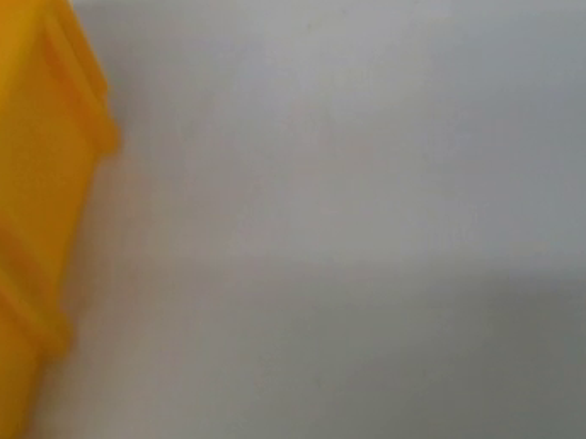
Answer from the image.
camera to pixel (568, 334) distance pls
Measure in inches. 8.1 inches
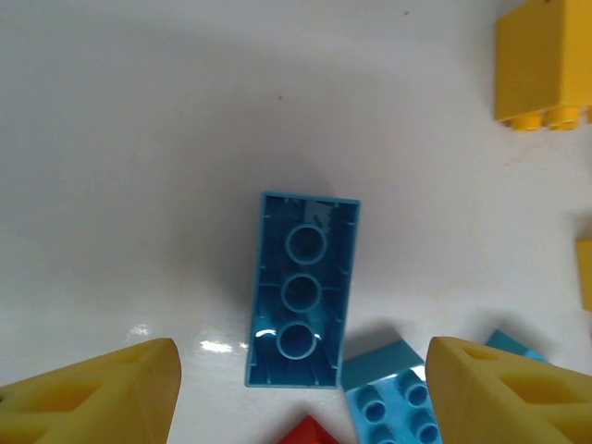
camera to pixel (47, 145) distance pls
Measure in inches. 4.9 inches
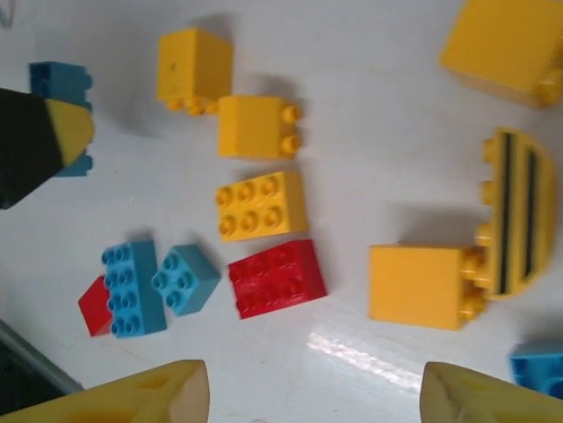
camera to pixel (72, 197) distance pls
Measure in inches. 15.0 inches
